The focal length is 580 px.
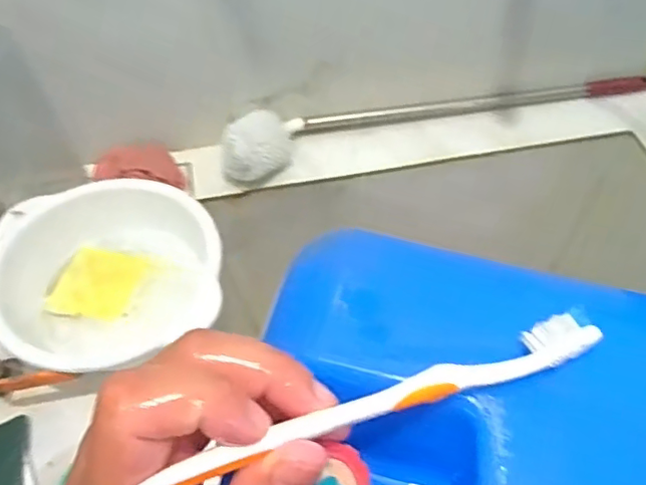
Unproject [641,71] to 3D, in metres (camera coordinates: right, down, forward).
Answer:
(0.456, -0.244, 0.786)

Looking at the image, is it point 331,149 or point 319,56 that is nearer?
point 319,56

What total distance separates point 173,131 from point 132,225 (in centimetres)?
15.8

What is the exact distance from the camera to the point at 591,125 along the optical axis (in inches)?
29.99

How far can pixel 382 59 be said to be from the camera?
68.1 centimetres

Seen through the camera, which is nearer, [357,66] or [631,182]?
[357,66]

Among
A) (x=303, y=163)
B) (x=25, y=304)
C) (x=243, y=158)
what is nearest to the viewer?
(x=25, y=304)

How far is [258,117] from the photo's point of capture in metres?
0.678

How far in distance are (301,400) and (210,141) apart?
593mm

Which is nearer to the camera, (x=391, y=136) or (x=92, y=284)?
(x=92, y=284)

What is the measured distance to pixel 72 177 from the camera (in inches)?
29.11

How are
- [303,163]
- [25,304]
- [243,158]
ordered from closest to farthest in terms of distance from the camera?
[25,304]
[243,158]
[303,163]

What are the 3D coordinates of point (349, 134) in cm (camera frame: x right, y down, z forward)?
(3.7, -14.2, 75.7)

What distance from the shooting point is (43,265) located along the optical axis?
608mm

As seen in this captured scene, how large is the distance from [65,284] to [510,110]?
582mm

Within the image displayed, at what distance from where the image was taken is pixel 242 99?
705 millimetres

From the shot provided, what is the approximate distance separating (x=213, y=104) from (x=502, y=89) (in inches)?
14.76

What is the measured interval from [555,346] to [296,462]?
0.108 m

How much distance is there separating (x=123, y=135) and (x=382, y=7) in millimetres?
342

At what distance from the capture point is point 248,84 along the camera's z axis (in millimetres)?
695

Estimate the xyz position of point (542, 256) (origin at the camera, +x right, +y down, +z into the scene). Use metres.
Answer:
(0.374, 0.024, 0.951)

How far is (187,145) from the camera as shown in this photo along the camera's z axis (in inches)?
29.17

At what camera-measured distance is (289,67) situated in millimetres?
684
